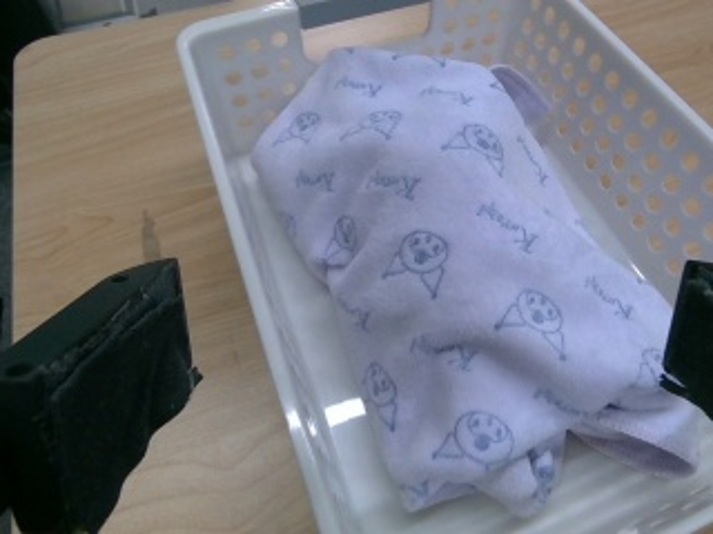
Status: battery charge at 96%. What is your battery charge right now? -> My battery charge is at 96%.
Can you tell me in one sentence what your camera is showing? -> A soft, pale purple cloth printed with cartoon faces and writing lies in a white plastic basket on a wooden-looking table, with my dark gripper jaws at the sides of the view.
When you look at this picture and think about how far things are from the camera, which would you say is nearer, the spot at pixel (511, 299) or the spot at pixel (34, 125)? -> The spot at pixel (511, 299).
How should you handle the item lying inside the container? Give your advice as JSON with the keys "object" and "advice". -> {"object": "printed cloth", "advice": "Pinch a raised fold gently, lift slowly straight up, and avoid catching the basket's rim or holes."}
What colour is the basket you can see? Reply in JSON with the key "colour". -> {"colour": "white"}
What's the distance from my viewpoint to the folded lilac cloth at (451, 256)? -> 18.8 cm.
How far into the scene is the white perforated basket at (685, 176), counting from the camera? -> 22.5 cm.
